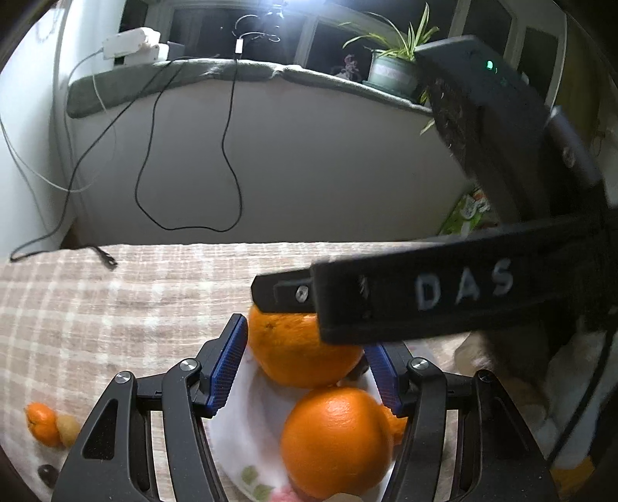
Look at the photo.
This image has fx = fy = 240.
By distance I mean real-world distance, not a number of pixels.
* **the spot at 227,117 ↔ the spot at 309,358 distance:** 425 mm
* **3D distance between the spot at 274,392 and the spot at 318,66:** 1267 mm
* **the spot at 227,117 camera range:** 368 mm
